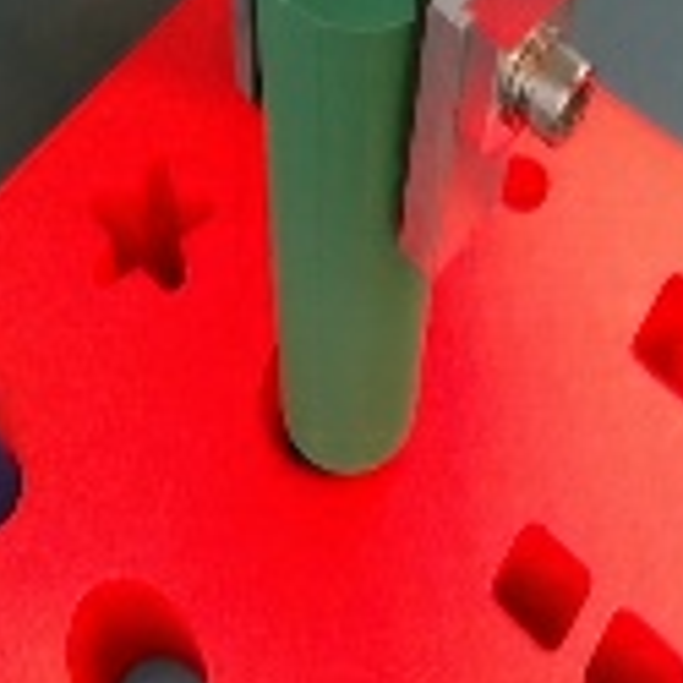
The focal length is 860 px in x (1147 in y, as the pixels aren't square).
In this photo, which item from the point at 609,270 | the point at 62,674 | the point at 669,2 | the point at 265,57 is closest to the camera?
the point at 265,57

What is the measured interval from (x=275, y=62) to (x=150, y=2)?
0.679 ft

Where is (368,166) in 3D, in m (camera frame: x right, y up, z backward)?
(0.004, 0.020, -0.130)

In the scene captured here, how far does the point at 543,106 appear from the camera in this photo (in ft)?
0.349

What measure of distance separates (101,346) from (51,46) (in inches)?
4.24

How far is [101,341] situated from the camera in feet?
0.745

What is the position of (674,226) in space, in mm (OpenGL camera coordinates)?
(93, 24, -243)

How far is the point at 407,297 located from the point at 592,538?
0.080m

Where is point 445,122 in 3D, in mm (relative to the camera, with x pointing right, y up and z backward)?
(14, 22, -116)

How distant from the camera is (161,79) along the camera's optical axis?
10.41 inches

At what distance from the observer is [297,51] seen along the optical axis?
119 millimetres

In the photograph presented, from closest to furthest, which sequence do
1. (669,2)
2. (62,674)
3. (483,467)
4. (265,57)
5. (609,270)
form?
(265,57), (62,674), (483,467), (609,270), (669,2)

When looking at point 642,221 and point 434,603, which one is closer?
point 434,603

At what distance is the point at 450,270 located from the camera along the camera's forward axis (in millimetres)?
237

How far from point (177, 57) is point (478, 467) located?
0.136 m

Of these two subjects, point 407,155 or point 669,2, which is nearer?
point 407,155

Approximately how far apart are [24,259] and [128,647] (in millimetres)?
85

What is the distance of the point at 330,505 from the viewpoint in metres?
0.210

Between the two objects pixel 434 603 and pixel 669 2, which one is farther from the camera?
pixel 669 2

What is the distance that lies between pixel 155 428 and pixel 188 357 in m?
0.017

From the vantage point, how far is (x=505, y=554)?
20.6 centimetres

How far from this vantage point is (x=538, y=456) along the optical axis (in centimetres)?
21.6

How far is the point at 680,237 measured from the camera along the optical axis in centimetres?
24.2
